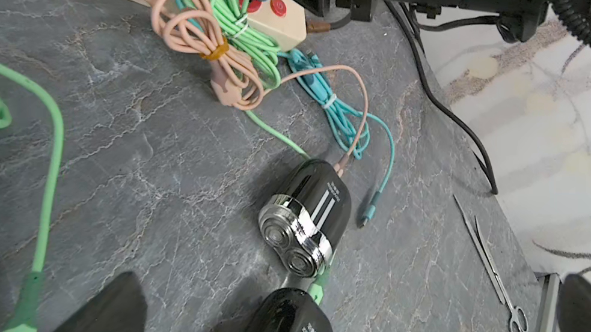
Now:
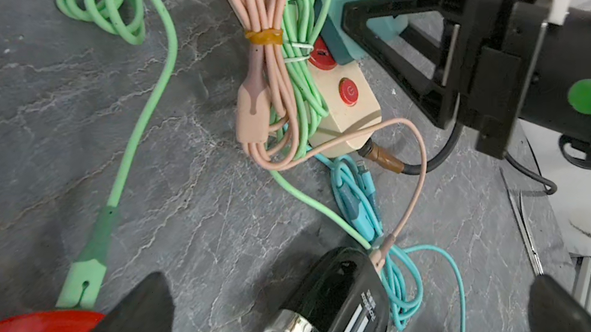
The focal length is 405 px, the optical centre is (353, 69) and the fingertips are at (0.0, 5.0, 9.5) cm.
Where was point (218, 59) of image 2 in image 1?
[162, 119]
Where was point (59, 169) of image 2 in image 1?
[9, 231]
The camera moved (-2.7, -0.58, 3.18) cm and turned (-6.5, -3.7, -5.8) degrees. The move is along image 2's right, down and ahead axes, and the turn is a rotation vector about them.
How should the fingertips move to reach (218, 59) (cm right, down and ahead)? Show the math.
Match in image 1: (162, 119)
Lens distortion: small
With the camera's turn undone = (162, 119) rotated by (6.5, 3.7, 5.8) degrees = (192, 55)
Parallax in x = 192 - 218 = -26 px
Pixels from centre = 192 - 353 = -161 px
Depth = (focal length * move right - pixels from centre * move ahead) / parallax = (405 * (-2.7) - (-161) * 3.18) / (-26) = (-1093.5 - (-511.98)) / (-26) = -581.52 / (-26) = 22.4 cm
Right of the camera = (x - centre x) * depth / focal length = (218 - 353) * 22.4 / 405 = -7.5 cm
Down from the camera = (y - centre y) * depth / focal length = (59 - 69) * 22.4 / 405 = -0.6 cm
From the fingertips = (right, down, depth) - fingertips = (-7.5, -0.6, 22.4) - (0.0, 5.0, 9.5) = (-7.5, -5.6, 12.9) cm
Between the fingers? no
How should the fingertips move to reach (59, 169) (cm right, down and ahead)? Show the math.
Match in image 1: (9, 231)
Lens distortion: small, but non-square pixels can throw off triangulation
Estimated depth ~ 15.3 cm
Right of the camera ~ -11.2 cm
Down from the camera ~ 3.6 cm
From the fingertips = (right, down, depth) - fingertips = (-11.2, 3.6, 15.3) - (0.0, 5.0, 9.5) = (-11.2, -1.4, 5.8) cm
Between the fingers? no
